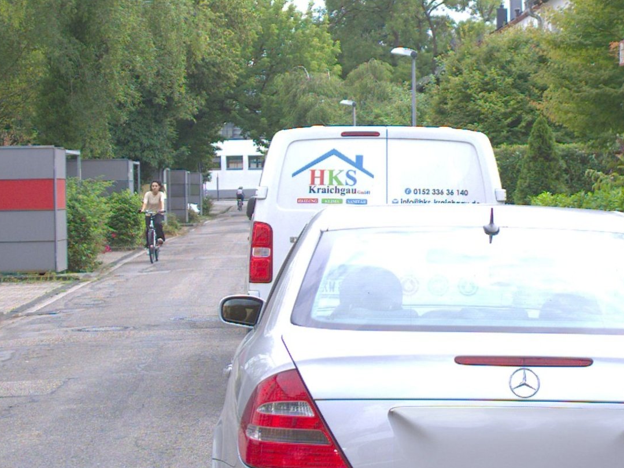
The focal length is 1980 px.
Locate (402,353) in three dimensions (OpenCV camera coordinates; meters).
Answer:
(0.25, 0.33, 5.51)

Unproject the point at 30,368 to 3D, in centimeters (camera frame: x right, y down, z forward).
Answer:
(-243, 116, 1721)

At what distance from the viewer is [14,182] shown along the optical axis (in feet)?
115

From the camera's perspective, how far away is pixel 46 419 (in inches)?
520

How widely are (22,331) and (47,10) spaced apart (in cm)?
3128

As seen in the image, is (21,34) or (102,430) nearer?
(102,430)

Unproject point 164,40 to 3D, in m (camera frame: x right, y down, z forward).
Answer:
(-3.73, -4.84, 50.03)

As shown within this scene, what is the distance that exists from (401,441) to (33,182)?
30045 mm

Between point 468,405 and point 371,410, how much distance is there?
269 millimetres

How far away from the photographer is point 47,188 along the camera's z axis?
35.1 metres

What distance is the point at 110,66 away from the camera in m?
50.1

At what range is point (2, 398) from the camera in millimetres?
14771

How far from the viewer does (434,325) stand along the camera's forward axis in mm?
5581

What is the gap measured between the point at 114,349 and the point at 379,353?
43.6ft

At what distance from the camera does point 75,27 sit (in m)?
49.4

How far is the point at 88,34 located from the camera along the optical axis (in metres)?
50.7

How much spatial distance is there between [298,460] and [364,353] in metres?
0.38

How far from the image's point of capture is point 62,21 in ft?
162

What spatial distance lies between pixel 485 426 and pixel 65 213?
3003 cm

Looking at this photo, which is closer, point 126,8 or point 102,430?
point 102,430
